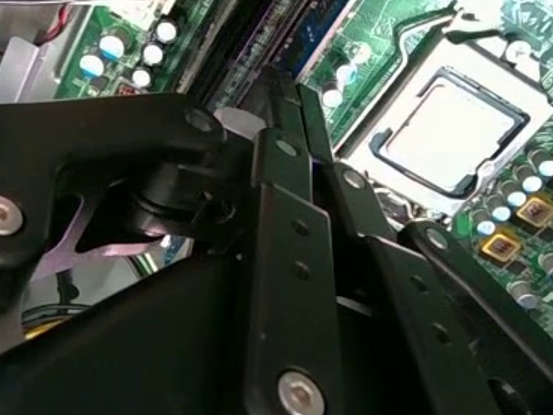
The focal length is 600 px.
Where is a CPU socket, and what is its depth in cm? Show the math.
Pixel: (459, 110)
Opposite edges: (394, 190), (504, 57)
Span in the image = sqrt((504 - 394)**2 + (190 - 57)**2) = 173 px
Physical span ~ 5.6 cm
Distance = focal length * physical span / span in the image = 600 * 5.6 / 173 = 19.4 cm
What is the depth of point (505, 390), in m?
0.092
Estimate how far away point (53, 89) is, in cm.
21.2
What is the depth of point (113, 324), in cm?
7.0
